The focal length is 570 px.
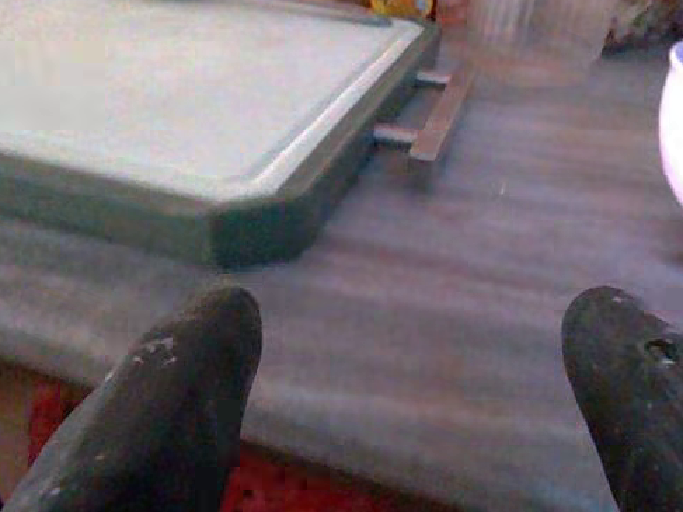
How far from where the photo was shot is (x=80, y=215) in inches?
7.53

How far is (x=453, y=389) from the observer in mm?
155

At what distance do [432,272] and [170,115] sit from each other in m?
0.127

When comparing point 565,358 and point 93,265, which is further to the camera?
point 93,265

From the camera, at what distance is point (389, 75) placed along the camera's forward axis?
0.993 ft

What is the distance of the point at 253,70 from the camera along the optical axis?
0.294 metres

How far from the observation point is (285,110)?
256 mm

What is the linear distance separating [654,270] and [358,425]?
13.6 centimetres

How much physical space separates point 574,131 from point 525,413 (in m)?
0.219

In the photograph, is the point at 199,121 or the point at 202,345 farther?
the point at 199,121

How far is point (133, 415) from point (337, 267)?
5.31 inches

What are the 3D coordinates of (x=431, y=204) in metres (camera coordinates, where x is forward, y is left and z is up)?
(0.236, -0.037, 0.021)

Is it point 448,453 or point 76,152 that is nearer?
point 448,453

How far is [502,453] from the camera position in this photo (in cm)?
13.9

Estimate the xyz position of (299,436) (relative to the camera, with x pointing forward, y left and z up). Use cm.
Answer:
(14.4, 1.1, -4.6)

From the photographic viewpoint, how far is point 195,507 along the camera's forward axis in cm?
7.0

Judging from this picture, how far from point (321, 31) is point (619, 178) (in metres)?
0.203

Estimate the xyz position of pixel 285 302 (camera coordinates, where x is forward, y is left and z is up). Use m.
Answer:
(0.179, 0.017, -0.015)

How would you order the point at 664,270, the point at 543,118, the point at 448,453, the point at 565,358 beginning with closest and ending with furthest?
the point at 565,358 → the point at 448,453 → the point at 664,270 → the point at 543,118

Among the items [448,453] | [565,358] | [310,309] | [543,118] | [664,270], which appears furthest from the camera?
[543,118]

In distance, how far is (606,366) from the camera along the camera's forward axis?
0.255 ft

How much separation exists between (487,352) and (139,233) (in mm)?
116

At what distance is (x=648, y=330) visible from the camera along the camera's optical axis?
7.4cm
